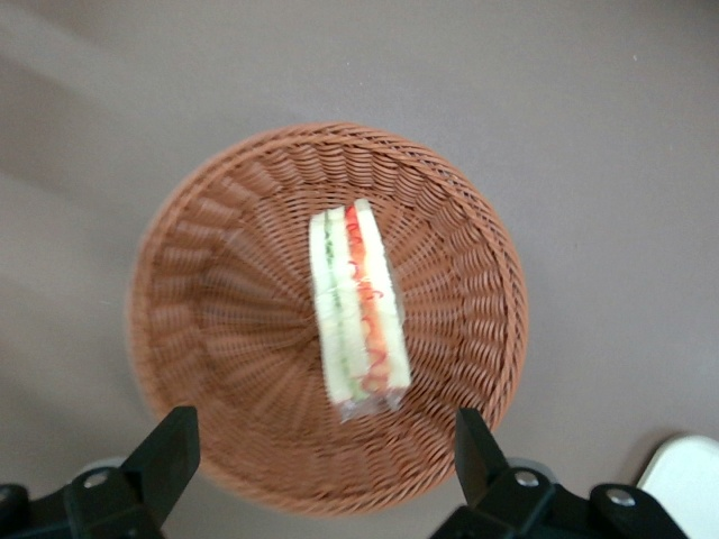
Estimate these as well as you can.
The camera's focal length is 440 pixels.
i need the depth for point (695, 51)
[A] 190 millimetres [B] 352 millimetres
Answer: B
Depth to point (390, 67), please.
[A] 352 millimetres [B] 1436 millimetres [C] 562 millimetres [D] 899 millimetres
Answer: A
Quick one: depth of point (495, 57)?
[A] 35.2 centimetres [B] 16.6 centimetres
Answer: A
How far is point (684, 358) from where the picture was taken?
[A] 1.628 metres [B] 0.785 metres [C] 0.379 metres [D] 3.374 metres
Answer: C
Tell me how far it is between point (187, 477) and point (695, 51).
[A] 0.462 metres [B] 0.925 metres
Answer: A
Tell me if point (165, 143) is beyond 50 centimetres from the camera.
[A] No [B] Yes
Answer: A
